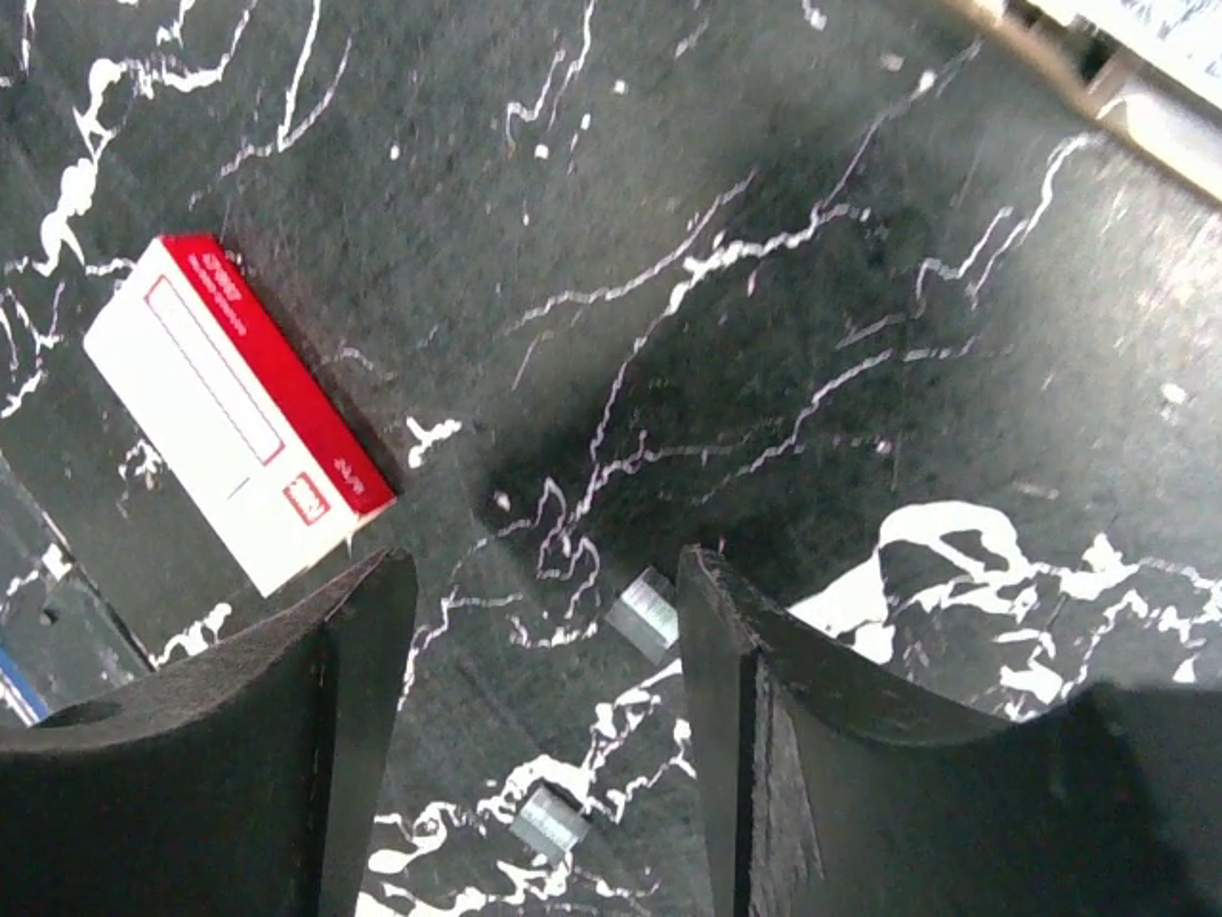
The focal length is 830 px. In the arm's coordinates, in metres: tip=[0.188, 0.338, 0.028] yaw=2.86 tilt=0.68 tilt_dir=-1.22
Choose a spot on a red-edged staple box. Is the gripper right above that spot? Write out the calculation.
Red-edged staple box: pixel (209, 377)
Where the gripper would land: (573, 535)
Offset right in the picture ≈ -0.074 m
Offset up in the picture ≈ 0.028 m
Picture right, in the arm's axes = (cos(yaw), sin(yaw)) = (cos(2.86), sin(2.86)) = (-0.961, 0.278)
Picture up, in the arm's axes = (-sin(yaw), cos(yaw)) = (-0.278, -0.961)
Move = offset right × picture right + offset up × picture up = -0.074 × (-0.961, 0.278) + 0.028 × (-0.278, -0.961) = (0.063, -0.047) m
New position = tip + move = (0.188, 0.338) + (0.063, -0.047) = (0.251, 0.291) m
Distance to move = √(0.063² + (-0.047)²) = 0.079 m
Lined up (within 0.02 m)? 0.079 ≥ 0.02, so no
